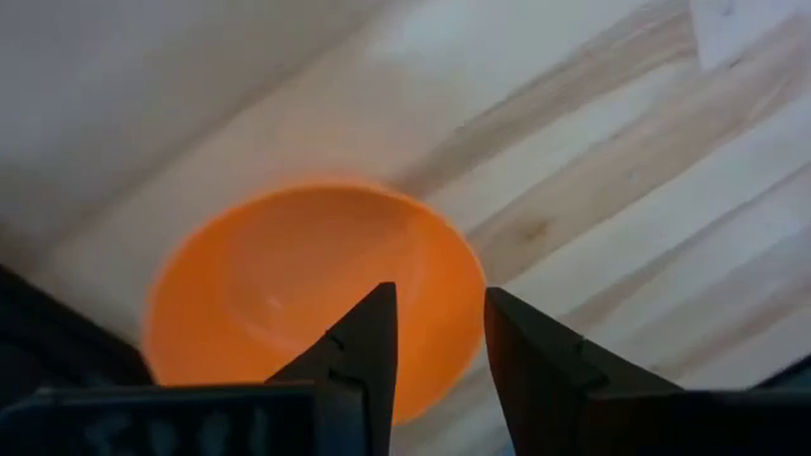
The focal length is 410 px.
Q1. So how far away from us is the orange mini bowl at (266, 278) in this picture? No need to be exact.
A1. ~19cm

Q2. how far is the orange mini bowl off the gripper centerline, left or right? No need to be exact.
A2. 8cm to the left

